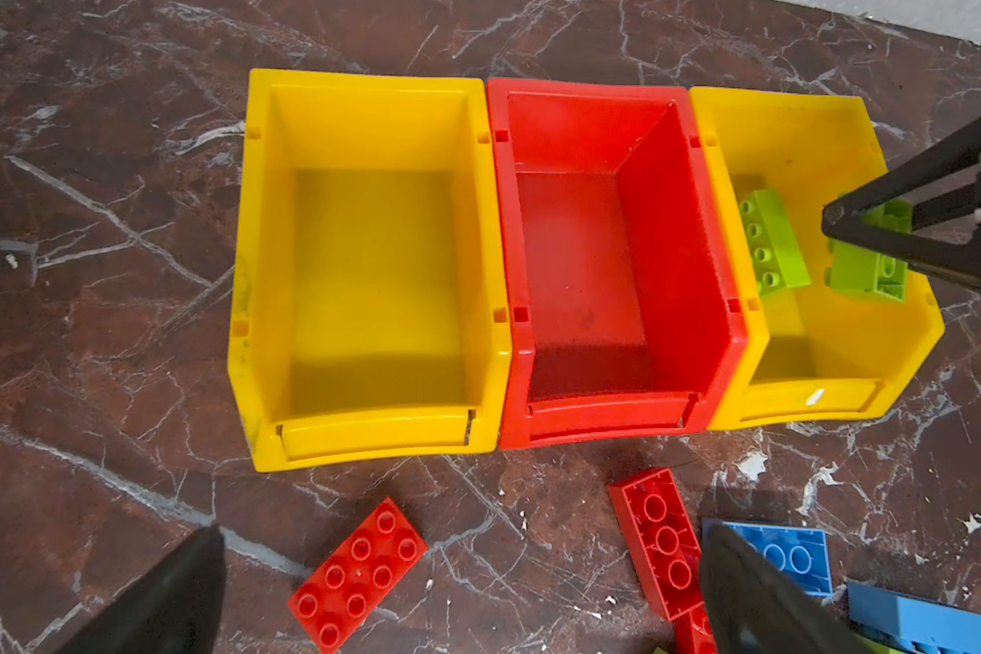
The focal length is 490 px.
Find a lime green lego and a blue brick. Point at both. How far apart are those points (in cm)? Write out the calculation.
Lime green lego: pixel (780, 266), depth ≈ 31.2 cm
Blue brick: pixel (921, 626), depth ≈ 26.3 cm
Offset in the image plane ≈ 18.8 cm
Depth offset = 31.2 - 26.3 = 4.9 cm
Straight-line distance = √(offset in the image plane² + depth offset²) = √(18.8² + 4.9²) = 19.4 cm
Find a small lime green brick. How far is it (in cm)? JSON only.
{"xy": [867, 275], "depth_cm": 26.2}
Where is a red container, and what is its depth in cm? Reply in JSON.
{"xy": [630, 336], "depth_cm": 31.6}
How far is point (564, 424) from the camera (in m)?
0.258
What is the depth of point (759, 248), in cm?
32.2
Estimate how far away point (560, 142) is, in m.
0.311
